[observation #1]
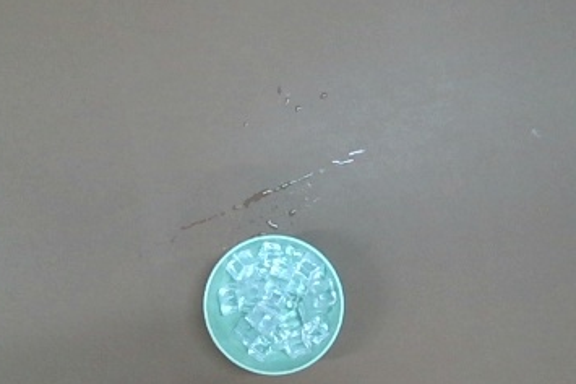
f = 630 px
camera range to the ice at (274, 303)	24.3 inches.
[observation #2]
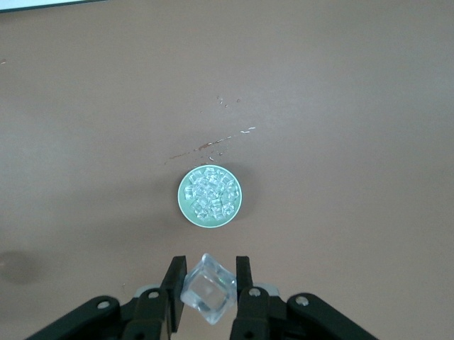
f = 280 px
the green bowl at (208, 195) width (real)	5.3 inches.
